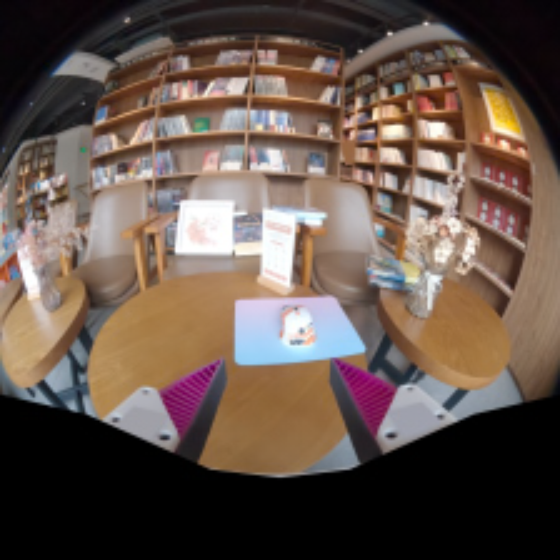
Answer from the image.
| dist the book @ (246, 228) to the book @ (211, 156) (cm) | 131.1 |
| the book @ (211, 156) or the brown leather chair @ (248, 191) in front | brown leather chair |
